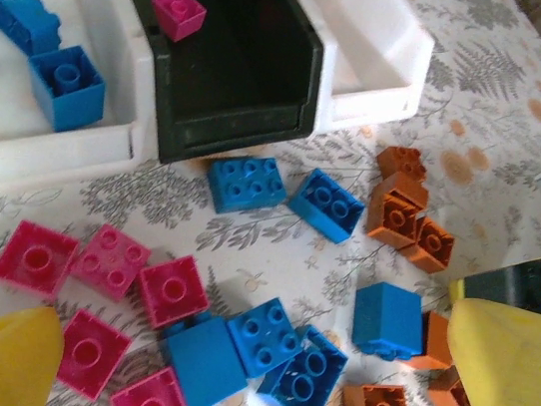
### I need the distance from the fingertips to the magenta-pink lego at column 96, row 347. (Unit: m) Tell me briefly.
approx 0.133 m

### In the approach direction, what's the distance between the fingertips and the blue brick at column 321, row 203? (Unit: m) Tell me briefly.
It's 0.175 m.

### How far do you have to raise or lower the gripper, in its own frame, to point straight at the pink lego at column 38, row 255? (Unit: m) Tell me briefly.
It's 0.050 m down.

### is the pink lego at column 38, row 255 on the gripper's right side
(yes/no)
no

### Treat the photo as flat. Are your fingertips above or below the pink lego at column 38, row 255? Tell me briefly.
In the photo, the fingertips are below the pink lego at column 38, row 255.

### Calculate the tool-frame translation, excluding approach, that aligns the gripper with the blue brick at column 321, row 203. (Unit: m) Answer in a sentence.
The gripper should go 0.051 m to the right and 0.064 m down.

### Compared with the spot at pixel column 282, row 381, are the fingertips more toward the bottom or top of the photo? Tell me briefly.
The fingertips are closer to the top edge than the spot at pixel column 282, row 381.

